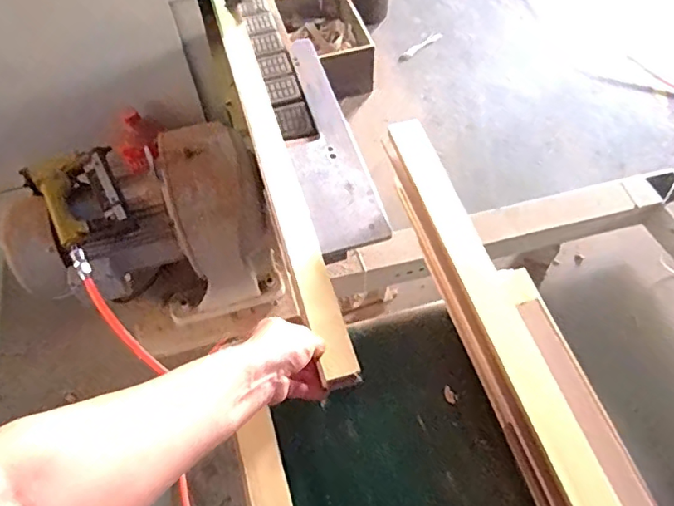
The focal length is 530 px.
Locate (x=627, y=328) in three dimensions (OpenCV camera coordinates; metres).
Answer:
(0.863, 0.226, 1.620)

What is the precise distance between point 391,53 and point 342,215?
150.1 centimetres

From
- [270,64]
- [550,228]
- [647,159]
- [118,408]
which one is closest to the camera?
[118,408]

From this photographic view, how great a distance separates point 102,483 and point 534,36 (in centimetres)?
228.3

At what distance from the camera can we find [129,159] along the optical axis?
1.02m

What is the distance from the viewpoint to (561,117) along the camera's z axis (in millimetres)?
1966

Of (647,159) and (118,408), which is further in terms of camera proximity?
(647,159)

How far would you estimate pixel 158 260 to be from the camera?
1003 mm

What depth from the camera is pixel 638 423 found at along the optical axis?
1592 millimetres

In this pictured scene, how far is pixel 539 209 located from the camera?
57.46 inches

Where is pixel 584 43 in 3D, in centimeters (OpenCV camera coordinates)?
(96.3, -81.4, 214.1)

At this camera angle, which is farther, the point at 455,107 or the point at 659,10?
the point at 659,10

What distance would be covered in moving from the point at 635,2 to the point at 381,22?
1.10 m

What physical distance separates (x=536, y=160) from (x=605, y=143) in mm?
241

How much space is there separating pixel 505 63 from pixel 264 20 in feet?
4.61

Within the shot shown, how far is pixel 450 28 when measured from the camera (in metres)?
2.15

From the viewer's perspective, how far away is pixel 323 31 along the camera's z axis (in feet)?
6.51

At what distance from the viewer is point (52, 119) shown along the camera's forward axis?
176.6cm

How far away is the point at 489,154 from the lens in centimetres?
194.4

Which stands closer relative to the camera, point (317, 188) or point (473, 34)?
point (317, 188)

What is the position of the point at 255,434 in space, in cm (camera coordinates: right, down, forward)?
(-8.8, 19.5, 56.7)

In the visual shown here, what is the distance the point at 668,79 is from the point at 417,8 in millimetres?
951

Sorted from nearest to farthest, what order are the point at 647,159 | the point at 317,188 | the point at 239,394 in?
the point at 239,394, the point at 317,188, the point at 647,159
